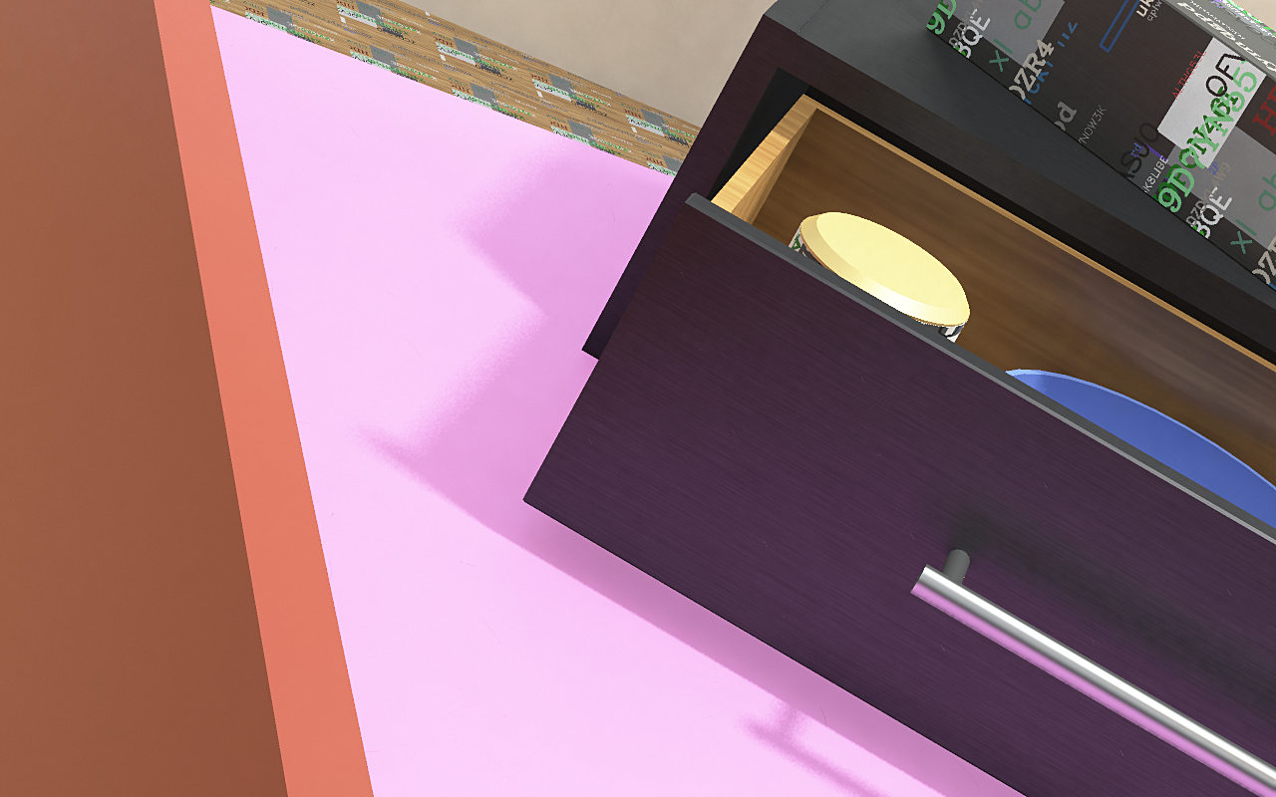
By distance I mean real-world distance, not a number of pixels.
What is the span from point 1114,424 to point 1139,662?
8.88 inches

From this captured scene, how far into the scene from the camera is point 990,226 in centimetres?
122.9

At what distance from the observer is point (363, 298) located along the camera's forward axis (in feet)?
3.813

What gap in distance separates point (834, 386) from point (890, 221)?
0.248 meters

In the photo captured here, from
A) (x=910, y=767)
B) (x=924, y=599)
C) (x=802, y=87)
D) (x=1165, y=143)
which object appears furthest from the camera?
(x=802, y=87)

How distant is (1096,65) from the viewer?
1206 mm

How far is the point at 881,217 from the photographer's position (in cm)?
123.8

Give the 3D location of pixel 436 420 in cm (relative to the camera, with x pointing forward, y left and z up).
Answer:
(110.2, 7.3, -0.8)

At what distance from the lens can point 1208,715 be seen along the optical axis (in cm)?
100.7

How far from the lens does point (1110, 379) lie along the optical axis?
1.237 m

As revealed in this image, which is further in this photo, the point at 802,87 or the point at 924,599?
the point at 802,87

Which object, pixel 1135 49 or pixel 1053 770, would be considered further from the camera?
pixel 1135 49

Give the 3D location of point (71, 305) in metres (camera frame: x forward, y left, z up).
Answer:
(0.908, 0.170, 0.028)

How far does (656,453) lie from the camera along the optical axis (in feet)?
3.365

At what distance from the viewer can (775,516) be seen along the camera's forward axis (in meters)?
1.022

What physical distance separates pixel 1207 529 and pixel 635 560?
19.4cm

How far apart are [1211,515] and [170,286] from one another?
364 mm

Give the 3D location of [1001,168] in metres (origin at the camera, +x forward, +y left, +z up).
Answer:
(1.154, -0.138, 0.087)

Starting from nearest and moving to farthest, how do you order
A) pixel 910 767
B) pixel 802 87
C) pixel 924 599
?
pixel 924 599
pixel 910 767
pixel 802 87

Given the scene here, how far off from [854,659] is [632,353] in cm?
12.9

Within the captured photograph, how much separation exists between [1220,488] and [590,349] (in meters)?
0.259

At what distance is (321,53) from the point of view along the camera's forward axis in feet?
4.468

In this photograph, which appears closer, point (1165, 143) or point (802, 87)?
point (1165, 143)
